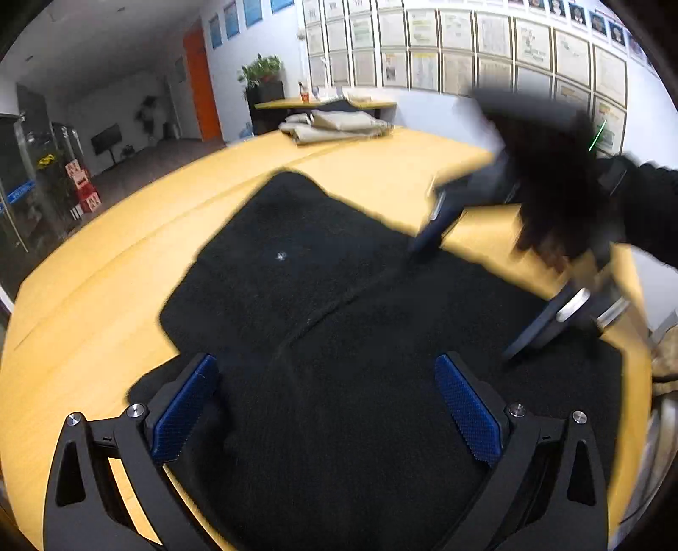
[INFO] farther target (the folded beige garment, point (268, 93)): point (268, 93)
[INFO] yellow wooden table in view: Yes.
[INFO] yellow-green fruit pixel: No yellow-green fruit in view.
